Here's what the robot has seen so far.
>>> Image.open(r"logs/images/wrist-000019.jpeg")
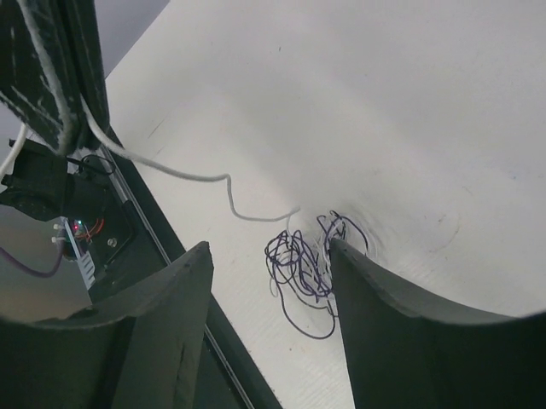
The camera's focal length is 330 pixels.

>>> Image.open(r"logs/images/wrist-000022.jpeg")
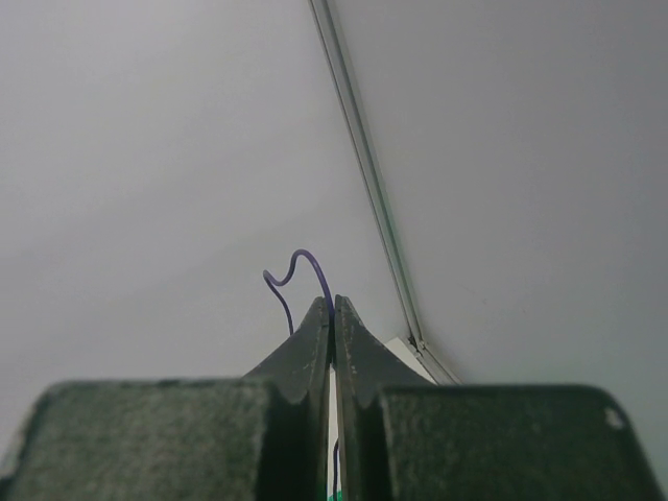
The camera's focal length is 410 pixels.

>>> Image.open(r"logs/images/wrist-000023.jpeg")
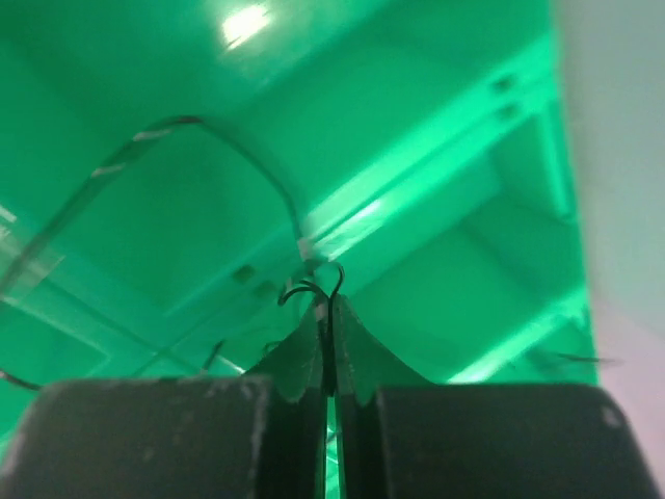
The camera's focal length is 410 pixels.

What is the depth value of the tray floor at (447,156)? It's roughly 120mm from the lens.
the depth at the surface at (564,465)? 29mm.
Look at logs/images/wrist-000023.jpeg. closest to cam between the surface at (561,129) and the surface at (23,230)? Should be the surface at (23,230).
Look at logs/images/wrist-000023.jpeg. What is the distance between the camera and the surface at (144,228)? Looks like 125mm.
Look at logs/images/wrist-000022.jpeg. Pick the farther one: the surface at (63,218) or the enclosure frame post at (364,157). the enclosure frame post at (364,157)
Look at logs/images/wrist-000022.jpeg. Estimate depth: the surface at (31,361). 711mm from the camera.
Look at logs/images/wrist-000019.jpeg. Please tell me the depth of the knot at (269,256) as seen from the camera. 368mm or so.
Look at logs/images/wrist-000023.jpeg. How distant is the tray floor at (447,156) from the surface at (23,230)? That's roughly 110mm.
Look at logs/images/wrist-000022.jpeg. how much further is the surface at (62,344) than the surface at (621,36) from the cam Around 475mm, I think.
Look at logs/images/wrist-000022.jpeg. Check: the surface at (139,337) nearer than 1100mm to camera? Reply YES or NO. YES
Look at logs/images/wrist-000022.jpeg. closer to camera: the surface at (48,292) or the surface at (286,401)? The surface at (286,401).
